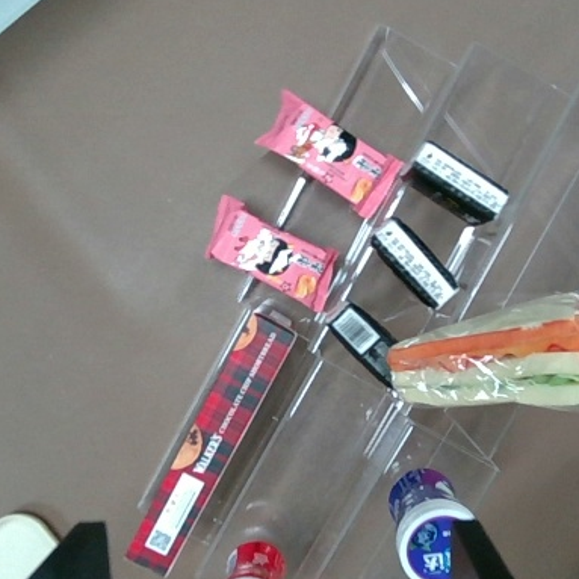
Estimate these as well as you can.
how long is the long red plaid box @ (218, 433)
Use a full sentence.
End to end, the long red plaid box @ (218, 433) spans about 9.3 in.
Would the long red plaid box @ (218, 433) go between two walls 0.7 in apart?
No
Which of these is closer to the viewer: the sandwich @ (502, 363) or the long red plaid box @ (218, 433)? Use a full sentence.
In the depth comparison of the sandwich @ (502, 363) and the long red plaid box @ (218, 433), the closer one is the sandwich.
